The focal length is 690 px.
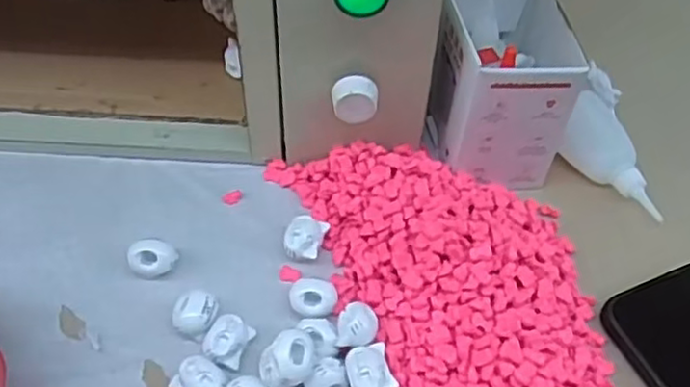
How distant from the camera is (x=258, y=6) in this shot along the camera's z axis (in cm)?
35.9

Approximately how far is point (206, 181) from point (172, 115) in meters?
0.054

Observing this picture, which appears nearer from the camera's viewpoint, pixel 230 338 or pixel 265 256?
pixel 230 338

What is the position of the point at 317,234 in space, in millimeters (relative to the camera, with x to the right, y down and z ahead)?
(-16, 23, 398)

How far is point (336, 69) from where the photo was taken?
1.279ft

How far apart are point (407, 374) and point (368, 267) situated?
2.53 inches

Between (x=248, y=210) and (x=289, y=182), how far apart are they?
0.032m

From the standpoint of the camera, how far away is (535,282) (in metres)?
0.366

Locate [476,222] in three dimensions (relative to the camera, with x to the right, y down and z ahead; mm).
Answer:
(72, 16, 380)

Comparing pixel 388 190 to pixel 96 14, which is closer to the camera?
pixel 388 190

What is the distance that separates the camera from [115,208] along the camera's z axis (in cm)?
42.4

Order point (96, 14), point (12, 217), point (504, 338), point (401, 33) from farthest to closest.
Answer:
1. point (96, 14)
2. point (12, 217)
3. point (401, 33)
4. point (504, 338)

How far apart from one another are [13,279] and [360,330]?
19.8 centimetres

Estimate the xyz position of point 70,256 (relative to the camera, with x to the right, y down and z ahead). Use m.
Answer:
(-0.158, 0.036, 0.400)

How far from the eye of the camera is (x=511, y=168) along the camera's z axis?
42.8cm

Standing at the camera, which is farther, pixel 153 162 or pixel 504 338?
pixel 153 162

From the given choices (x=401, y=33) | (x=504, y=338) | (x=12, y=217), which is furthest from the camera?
(x=12, y=217)

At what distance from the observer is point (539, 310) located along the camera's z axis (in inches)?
14.10

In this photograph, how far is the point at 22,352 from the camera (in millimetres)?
357

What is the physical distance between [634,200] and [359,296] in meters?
0.184

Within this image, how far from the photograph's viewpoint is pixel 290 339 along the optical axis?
0.328m

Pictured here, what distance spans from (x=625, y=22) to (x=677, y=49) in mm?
50

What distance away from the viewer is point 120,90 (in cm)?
46.8
